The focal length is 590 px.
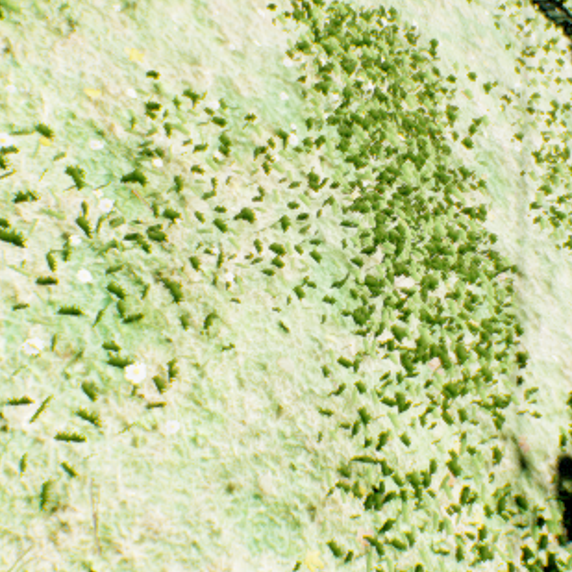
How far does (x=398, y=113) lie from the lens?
4.78 metres

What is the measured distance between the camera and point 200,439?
3028mm

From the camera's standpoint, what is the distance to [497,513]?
12.3 feet

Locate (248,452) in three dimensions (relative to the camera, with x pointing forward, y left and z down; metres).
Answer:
(3.12, 0.16, 0.82)

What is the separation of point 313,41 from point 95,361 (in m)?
3.08

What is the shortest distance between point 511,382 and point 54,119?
11.4ft

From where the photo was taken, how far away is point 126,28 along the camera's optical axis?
3.78 meters

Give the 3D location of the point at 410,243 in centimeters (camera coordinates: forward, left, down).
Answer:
(425, -92, -32)

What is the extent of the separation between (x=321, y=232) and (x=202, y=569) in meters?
2.03

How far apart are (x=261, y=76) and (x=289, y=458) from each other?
2609mm

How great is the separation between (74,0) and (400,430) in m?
3.24

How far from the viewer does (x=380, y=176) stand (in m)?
4.38

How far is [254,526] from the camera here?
299 centimetres

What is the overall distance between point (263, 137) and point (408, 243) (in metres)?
1.28

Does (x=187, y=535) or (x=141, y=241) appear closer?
(x=187, y=535)

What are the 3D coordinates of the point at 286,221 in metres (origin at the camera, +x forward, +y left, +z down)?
(3.75, -0.02, -0.42)

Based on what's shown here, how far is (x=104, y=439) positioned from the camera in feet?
9.27

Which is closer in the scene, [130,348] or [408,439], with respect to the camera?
[130,348]

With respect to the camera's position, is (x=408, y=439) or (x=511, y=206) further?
(x=511, y=206)

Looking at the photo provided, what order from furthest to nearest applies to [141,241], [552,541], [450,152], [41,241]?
[450,152]
[552,541]
[141,241]
[41,241]

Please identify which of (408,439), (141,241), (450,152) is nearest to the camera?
(141,241)

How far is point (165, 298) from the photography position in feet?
10.5

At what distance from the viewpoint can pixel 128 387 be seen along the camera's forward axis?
9.71 ft
